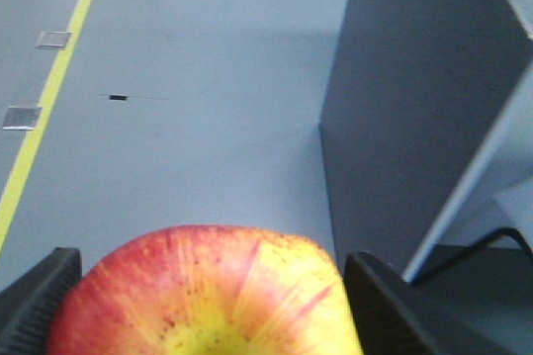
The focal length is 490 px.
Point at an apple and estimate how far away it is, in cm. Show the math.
Pixel: (200, 319)
Opposite edges: (52, 320), (352, 320)
Apparent span = 352 - 52 = 300 px
Actual span ~ 6.4 cm
Distance = focal length * actual span / apparent span = 490 * 6.4 / 300 = 10.5 cm
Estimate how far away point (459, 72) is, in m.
0.68
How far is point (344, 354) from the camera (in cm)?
9.8
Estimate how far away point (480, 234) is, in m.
1.09
